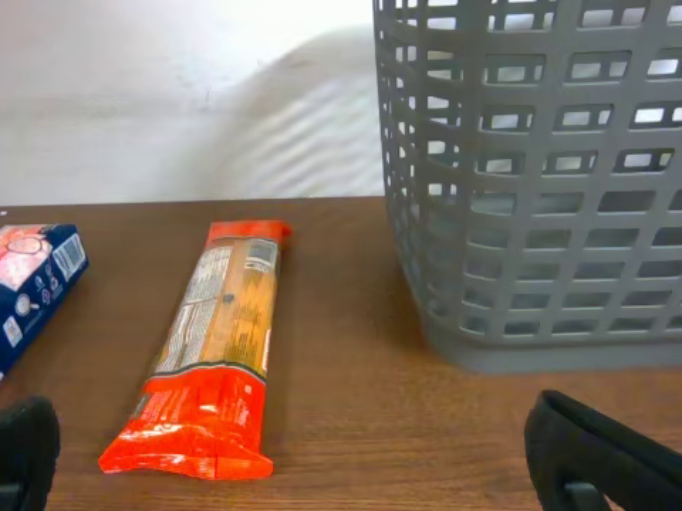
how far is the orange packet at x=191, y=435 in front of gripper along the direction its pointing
About 11.9 cm
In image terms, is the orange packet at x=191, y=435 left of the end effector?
Yep
